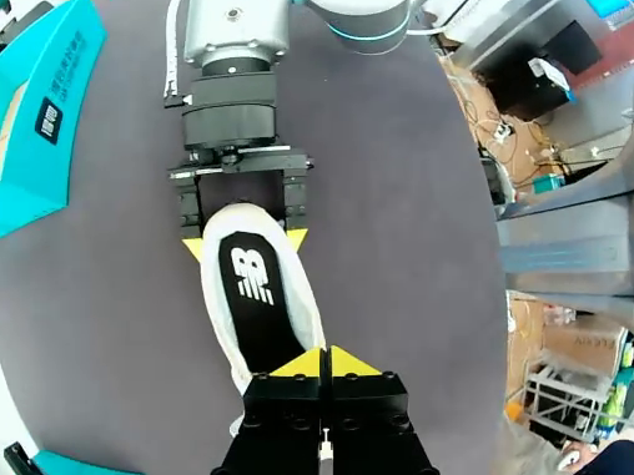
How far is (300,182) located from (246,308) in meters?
0.13

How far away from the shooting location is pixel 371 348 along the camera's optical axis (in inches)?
11.92

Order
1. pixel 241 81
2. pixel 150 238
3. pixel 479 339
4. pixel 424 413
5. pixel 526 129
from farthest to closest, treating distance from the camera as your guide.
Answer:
1. pixel 526 129
2. pixel 479 339
3. pixel 424 413
4. pixel 150 238
5. pixel 241 81

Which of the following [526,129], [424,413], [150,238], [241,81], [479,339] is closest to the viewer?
[241,81]

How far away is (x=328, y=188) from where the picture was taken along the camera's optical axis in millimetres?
316

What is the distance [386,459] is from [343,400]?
0.02 metres

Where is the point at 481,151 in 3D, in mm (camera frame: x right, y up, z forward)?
(1017, 550, 1358)

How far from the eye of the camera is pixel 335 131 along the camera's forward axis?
12.87 inches

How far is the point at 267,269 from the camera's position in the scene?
0.25m

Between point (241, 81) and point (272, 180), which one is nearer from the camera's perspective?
point (241, 81)

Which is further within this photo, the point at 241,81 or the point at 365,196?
the point at 365,196

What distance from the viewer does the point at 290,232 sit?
0.818ft

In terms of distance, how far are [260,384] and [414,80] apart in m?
0.47

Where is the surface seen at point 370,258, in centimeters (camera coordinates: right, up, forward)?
(6.4, -2.6, 31.6)

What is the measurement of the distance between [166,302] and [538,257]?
77.7cm

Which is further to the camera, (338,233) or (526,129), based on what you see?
(526,129)

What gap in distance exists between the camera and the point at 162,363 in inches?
9.80

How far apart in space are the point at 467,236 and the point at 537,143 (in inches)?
86.07

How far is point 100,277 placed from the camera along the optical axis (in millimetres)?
243

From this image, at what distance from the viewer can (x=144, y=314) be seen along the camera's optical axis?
0.25 metres

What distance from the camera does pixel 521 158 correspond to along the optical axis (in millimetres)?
1463

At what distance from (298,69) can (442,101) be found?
0.25 metres

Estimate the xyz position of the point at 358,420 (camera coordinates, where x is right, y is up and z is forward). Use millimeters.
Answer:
(12, -56, 66)
